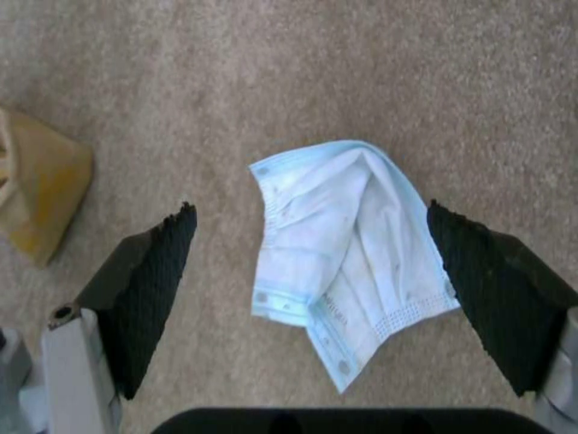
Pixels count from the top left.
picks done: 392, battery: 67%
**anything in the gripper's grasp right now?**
no, fingers are open and empty

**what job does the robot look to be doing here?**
probably picking up litter from carpet

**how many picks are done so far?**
392 picks

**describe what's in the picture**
A wrist-camera view of a crumpled light blue and white face mask on beige-brown carpet between two black gripper fingers, with part of a tan object with a yellow patch at the left edge.

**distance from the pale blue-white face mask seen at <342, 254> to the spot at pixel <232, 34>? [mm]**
160

